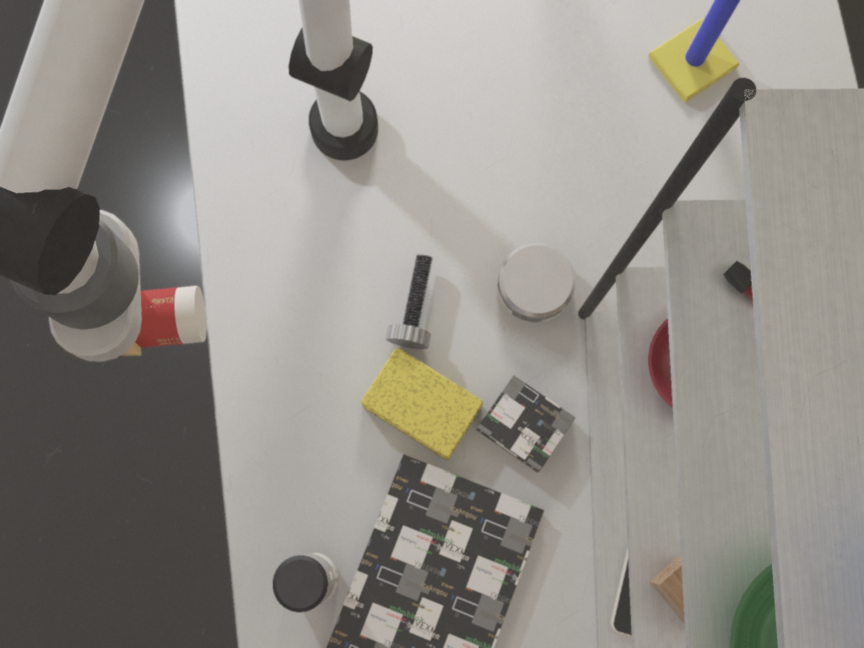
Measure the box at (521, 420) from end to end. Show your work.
Physical size ≈ 8.1 cm
Endpoints: (494, 402), (557, 445)
Size in the image = √((557 - 494)² + (445 - 402)²) = 76 px
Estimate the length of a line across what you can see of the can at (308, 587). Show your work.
Physical size ≈ 5.1 cm
Endpoints: (293, 556), (317, 605)
Size in the image = √((317 - 293)² + (605 - 556)²) = 55 px
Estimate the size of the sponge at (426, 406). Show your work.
Physical size ≈ 11.3 cm
Endpoints: (377, 375), (466, 431)
Size in the image = √((466 - 377)² + (431 - 375)²) = 105 px
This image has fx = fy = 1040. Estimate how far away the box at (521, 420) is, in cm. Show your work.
Depth = focal length · physical size / size in the image = 1040 · 8.1 / 76 = 110.8 cm
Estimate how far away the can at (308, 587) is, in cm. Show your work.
Depth = focal length · physical size / size in the image = 1040 · 5.1 / 55 = 96.4 cm
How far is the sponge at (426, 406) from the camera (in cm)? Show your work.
Depth = focal length · physical size / size in the image = 1040 · 11.3 / 105 = 111.9 cm
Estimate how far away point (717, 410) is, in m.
0.745
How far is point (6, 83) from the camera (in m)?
2.066
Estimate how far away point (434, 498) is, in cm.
111.6
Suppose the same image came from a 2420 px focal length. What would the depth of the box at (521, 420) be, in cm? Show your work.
Depth = focal length · physical size / size in the image = 2420 · 8.1 / 76 = 257.9 cm
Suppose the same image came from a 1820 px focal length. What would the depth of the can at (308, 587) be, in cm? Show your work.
Depth = focal length · physical size / size in the image = 1820 · 5.1 / 55 = 168.8 cm
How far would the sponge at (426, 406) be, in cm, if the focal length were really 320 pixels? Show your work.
Depth = focal length · physical size / size in the image = 320 · 11.3 / 105 = 34.4 cm
